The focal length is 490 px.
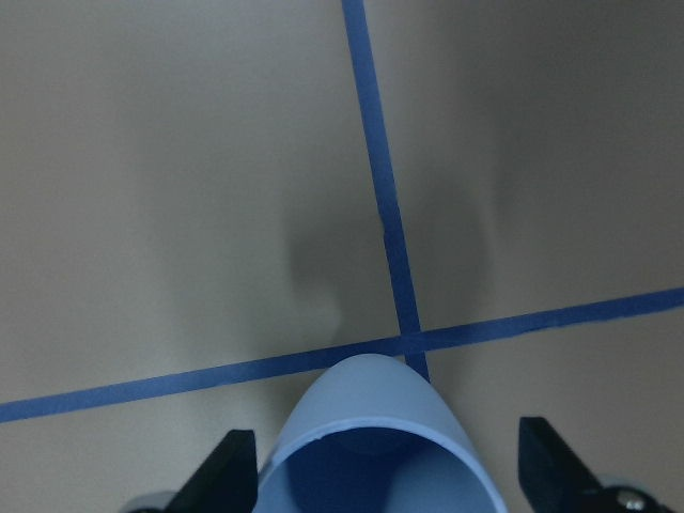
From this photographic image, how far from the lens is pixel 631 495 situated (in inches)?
4.05

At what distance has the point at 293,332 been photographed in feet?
0.789

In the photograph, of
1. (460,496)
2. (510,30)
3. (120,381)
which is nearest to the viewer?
(460,496)

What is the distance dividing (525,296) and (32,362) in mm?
245

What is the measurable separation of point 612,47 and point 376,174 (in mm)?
122

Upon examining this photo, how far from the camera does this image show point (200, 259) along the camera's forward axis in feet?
0.785

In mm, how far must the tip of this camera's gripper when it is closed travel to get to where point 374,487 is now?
62

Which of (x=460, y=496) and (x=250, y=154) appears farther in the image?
(x=250, y=154)

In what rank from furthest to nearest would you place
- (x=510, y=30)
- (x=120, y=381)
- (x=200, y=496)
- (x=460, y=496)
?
(x=120, y=381) > (x=510, y=30) > (x=460, y=496) > (x=200, y=496)

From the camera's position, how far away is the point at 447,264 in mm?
235

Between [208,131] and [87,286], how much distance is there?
0.097 metres

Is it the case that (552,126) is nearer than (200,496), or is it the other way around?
(200,496)

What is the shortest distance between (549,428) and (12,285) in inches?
9.78

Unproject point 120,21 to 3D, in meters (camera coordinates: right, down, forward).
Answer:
(-0.106, -0.109, 0.231)

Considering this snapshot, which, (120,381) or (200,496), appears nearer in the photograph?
(200,496)

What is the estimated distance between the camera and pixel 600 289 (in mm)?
234

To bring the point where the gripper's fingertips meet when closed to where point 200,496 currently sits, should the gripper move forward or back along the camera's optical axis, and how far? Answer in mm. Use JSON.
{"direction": "back", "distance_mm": 51}

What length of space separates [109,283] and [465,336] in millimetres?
175

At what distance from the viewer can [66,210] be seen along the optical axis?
0.240 meters

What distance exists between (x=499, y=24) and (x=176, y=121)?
6.15 inches

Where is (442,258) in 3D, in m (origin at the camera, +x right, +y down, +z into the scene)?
(0.046, 0.001, 0.235)

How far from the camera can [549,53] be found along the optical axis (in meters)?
0.226

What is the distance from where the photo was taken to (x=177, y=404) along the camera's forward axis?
0.807 ft

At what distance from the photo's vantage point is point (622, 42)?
22.4 cm

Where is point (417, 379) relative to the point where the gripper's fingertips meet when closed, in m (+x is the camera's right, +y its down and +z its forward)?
(0.016, -0.010, 0.034)

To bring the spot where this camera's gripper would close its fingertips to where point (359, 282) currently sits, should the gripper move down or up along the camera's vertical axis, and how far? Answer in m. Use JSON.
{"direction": "up", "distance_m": 0.046}

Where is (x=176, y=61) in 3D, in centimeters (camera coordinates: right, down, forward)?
(-8.0, -9.1, 23.2)
